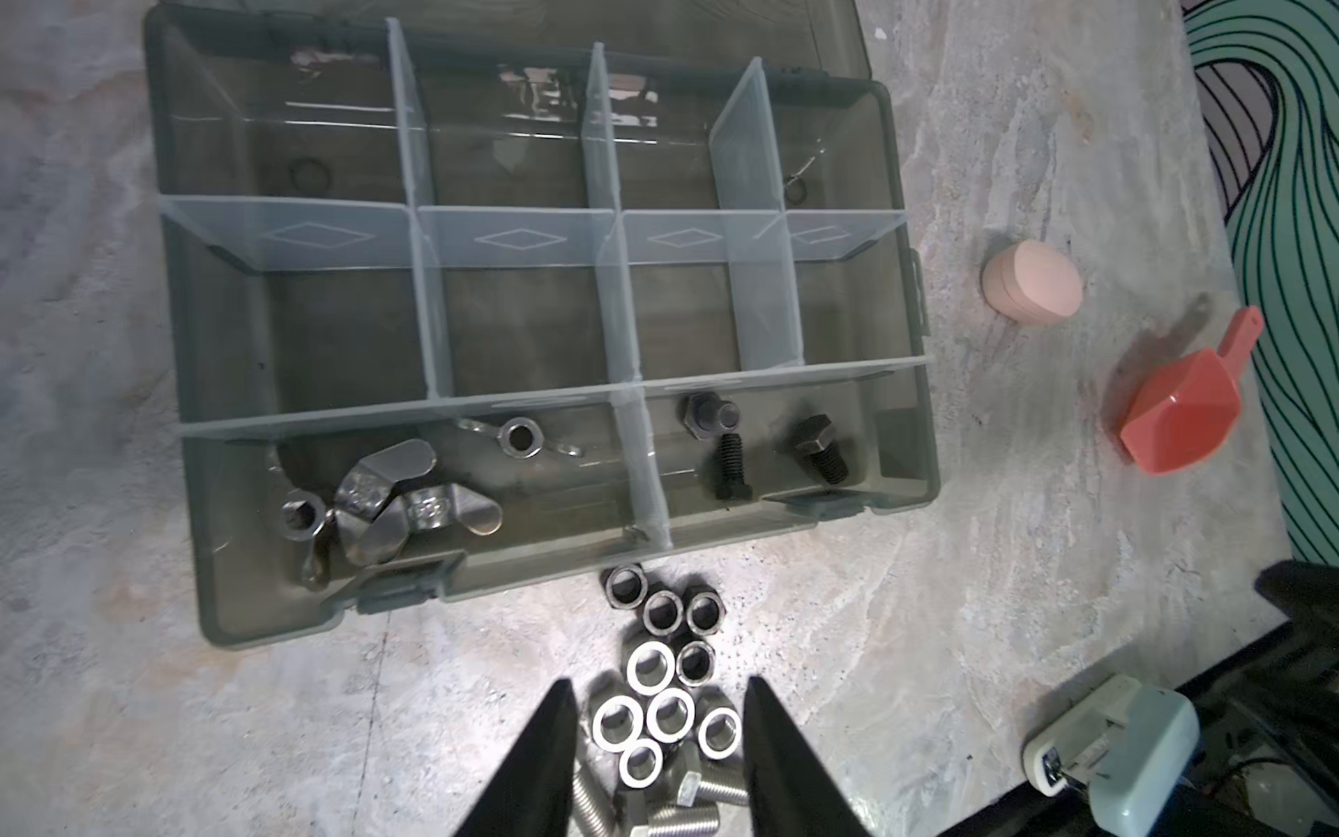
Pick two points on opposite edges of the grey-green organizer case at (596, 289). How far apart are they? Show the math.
Physical size ≈ 29.7 cm
Endpoints: (174, 329), (916, 260)
Size in pixels = sqrt((916 - 174)^2 + (329 - 260)^2) = 745 px
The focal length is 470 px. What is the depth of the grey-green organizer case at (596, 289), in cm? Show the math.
Distance = focal length * physical size / size in pixels = 470 * 29.7 / 745 = 18.7 cm
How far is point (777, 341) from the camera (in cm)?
21.5
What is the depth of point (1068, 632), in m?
0.313
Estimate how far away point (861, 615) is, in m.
0.270
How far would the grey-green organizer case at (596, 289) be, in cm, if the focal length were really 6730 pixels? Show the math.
Distance = focal length * physical size / size in pixels = 6730 * 29.7 / 745 = 268.3 cm
